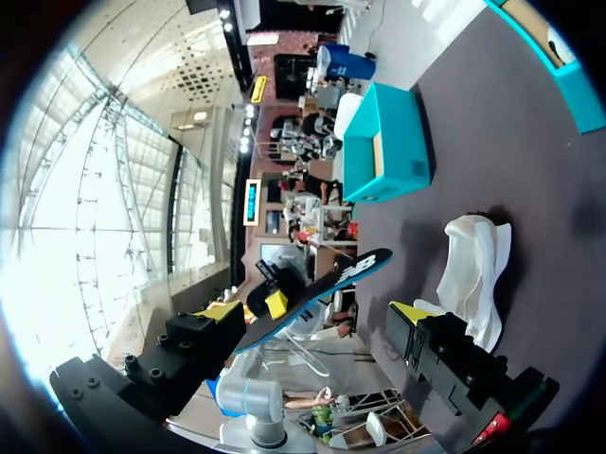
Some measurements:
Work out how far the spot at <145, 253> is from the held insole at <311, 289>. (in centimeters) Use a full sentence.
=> The 3D distance between the spot at <145, 253> and the held insole at <311, 289> comes to 573.3 centimeters.
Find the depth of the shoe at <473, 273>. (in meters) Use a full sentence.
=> In camera coordinates, the shoe at <473, 273> has a depth of 0.271 meters.
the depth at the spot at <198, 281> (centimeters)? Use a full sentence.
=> Relative to the camera, the spot at <198, 281> sits at a depth of 567.3 centimeters.
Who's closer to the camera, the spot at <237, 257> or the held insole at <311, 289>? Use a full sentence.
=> Of the spot at <237, 257> and the held insole at <311, 289>, nearest the camera position is the held insole at <311, 289>.
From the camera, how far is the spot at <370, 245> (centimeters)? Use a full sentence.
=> Relative to the camera, the spot at <370, 245> sits at a depth of 85.3 centimeters.
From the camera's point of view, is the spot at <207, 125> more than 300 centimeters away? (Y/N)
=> Y.
